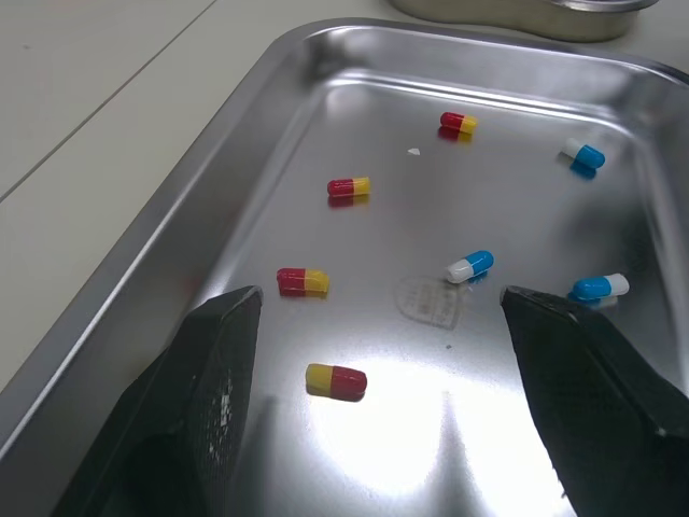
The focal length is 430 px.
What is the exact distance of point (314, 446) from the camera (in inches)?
4.56

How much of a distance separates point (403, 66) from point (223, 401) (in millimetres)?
206

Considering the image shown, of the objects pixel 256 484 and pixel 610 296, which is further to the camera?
pixel 610 296

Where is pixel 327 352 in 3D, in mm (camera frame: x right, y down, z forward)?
(-7, 30, 134)

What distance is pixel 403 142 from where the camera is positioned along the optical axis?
7.88 inches

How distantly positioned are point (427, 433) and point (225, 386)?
0.222ft

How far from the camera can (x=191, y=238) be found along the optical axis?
0.147 meters

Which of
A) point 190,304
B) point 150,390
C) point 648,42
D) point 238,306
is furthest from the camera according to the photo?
point 648,42

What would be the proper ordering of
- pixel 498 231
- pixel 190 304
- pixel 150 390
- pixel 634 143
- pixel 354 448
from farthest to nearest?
pixel 634 143
pixel 498 231
pixel 190 304
pixel 354 448
pixel 150 390

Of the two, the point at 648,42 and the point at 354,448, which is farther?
the point at 648,42

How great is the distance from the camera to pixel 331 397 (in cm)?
12.5

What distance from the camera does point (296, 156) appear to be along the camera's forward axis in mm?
193

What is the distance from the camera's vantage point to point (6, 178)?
0.582 feet

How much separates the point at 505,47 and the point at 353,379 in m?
0.182

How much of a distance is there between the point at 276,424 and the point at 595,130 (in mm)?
199

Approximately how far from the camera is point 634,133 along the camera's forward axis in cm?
19.8

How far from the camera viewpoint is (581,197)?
179 millimetres

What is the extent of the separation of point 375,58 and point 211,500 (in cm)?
22.1

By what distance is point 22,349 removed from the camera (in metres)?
0.126

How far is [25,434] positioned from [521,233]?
0.166 meters

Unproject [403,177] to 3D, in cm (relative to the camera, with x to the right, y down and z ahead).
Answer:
(2.3, -3.5, 18.5)

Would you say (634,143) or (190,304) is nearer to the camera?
(190,304)

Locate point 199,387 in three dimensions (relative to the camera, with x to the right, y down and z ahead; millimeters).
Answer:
(-22, 19, 63)
